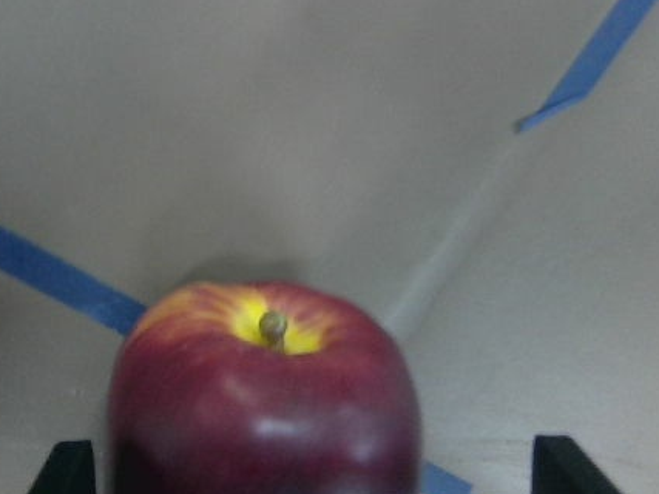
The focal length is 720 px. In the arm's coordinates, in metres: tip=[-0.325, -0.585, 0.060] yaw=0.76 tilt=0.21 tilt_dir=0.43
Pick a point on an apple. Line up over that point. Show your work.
Apple: pixel (264, 412)
Spot straight below the gripper: (297, 432)
Error right in the image: about -0.007 m
Error up in the image: about 0.004 m
Image right, in the arm's axes = (cos(yaw), sin(yaw)) = (cos(0.76), sin(0.76)) = (0.725, 0.689)
Image up, in the arm's axes = (-sin(yaw), cos(yaw)) = (-0.689, 0.725)
Move = error right * image right + error up * image up = -0.007 * (0.725, 0.689) + 0.004 * (-0.689, 0.725) = (-0.008, -0.002) m
Target = tip + move = (-0.325, -0.585) + (-0.008, -0.002) = (-0.333, -0.587) m
Length of the move = sqrt((-0.008)^2 + (-0.002)^2) = 0.008 m
Already lined up (within 0.02 m)? 0.008 < 0.02, so yes
